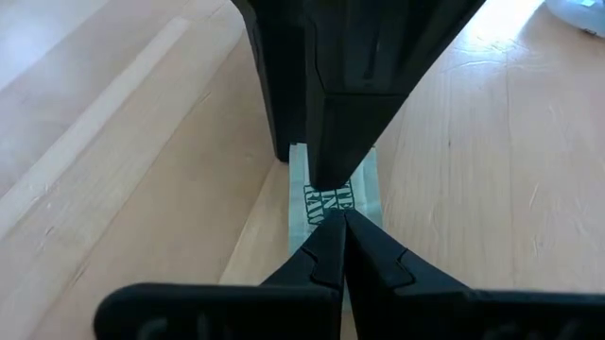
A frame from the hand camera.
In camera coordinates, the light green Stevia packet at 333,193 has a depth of 11.0cm.
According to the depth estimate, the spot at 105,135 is 12.5cm from the camera.
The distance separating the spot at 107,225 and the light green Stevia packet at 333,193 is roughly 8.0cm.
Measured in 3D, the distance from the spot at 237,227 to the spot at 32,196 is 7.7cm.
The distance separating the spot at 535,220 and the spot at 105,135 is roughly 16.8cm.
